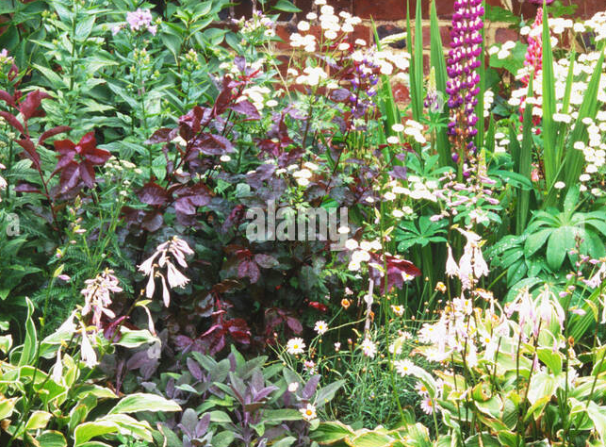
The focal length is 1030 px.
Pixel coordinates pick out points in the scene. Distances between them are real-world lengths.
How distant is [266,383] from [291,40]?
1435mm

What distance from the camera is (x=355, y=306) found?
3.95 m

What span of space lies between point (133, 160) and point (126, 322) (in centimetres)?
61

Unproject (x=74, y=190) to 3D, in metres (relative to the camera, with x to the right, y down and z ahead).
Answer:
(-0.76, -0.11, 3.42)

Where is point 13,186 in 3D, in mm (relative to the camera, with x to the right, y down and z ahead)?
(-1022, -131, 3628)

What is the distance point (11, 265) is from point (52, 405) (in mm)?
712

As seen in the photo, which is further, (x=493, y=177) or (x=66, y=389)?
(x=493, y=177)

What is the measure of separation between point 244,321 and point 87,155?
0.79 meters

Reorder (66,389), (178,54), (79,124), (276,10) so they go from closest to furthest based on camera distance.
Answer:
(66,389) → (79,124) → (178,54) → (276,10)

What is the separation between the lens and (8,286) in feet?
11.6

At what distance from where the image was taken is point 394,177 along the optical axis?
3910 mm

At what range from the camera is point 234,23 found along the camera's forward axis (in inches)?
205

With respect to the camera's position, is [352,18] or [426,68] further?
[426,68]

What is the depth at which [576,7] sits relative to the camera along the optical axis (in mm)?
5400

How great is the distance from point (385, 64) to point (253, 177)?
106 cm

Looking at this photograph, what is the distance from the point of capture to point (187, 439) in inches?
124

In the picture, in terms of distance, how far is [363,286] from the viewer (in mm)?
3891

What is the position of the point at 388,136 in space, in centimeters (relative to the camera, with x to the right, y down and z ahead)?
(36, -37, 435)

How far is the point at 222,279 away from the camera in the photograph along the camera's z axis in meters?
3.60

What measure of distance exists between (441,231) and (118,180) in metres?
1.26

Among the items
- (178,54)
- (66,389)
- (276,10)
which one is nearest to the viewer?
(66,389)

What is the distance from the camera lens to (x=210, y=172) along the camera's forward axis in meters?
3.72

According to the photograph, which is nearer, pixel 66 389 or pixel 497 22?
pixel 66 389
